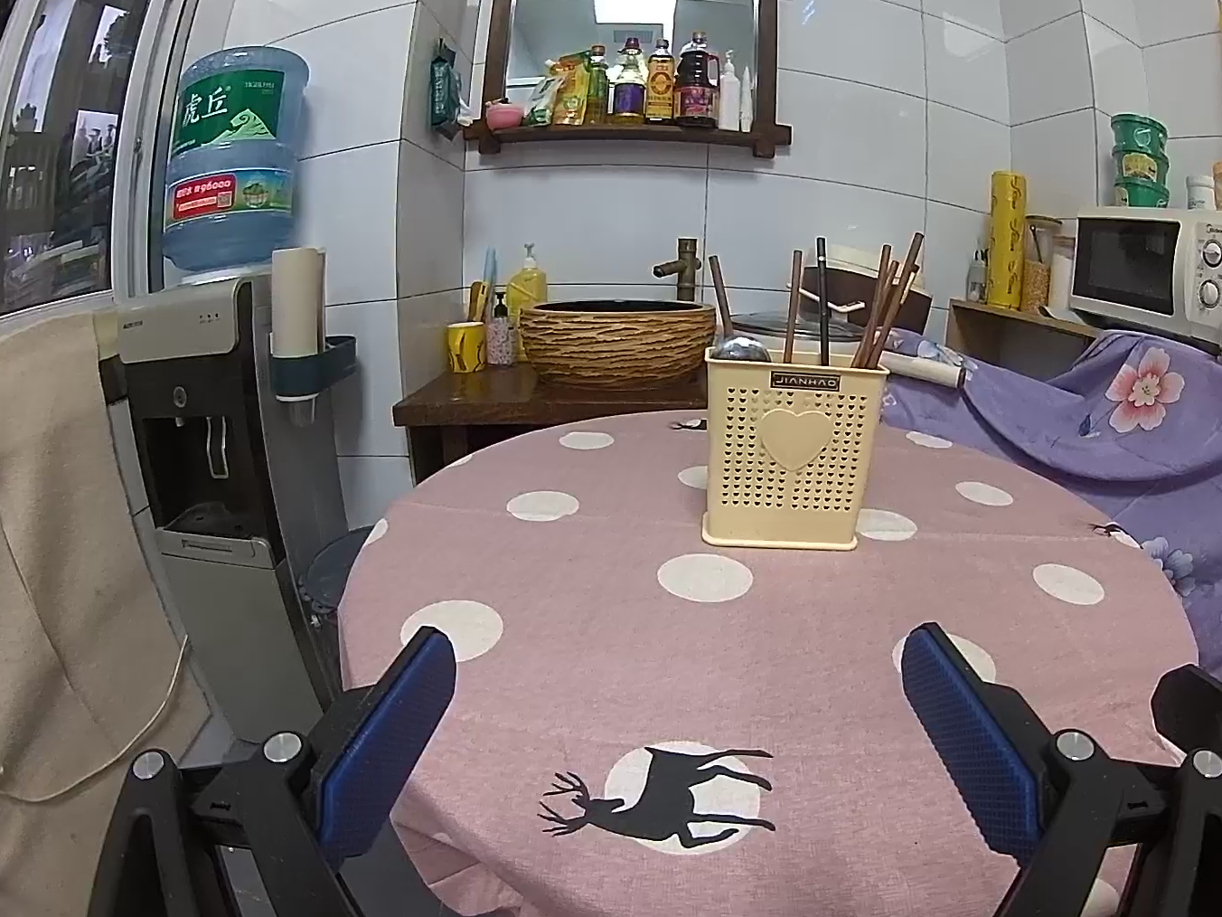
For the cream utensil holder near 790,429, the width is 13.0 centimetres.
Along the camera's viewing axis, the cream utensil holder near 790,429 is 42.1 centimetres out.
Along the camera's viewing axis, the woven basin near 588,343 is 91.6 centimetres out.
